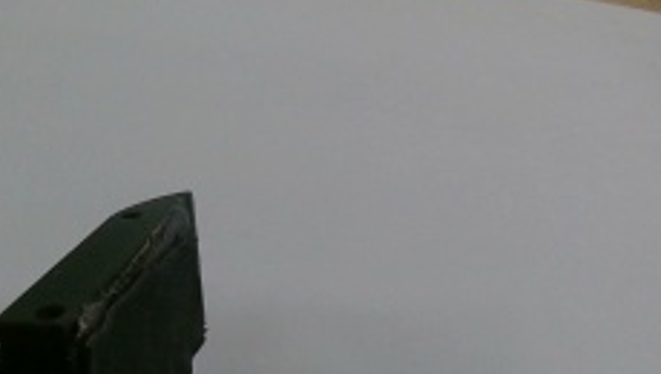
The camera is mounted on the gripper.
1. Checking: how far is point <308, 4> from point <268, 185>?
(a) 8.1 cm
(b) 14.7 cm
b
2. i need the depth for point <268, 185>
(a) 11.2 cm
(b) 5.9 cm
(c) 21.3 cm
c
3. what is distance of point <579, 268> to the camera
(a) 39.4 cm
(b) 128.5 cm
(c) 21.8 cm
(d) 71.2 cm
c
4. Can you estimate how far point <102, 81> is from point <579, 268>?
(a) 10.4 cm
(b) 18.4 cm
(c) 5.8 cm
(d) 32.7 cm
b
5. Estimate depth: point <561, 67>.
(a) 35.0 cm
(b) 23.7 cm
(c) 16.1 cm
a
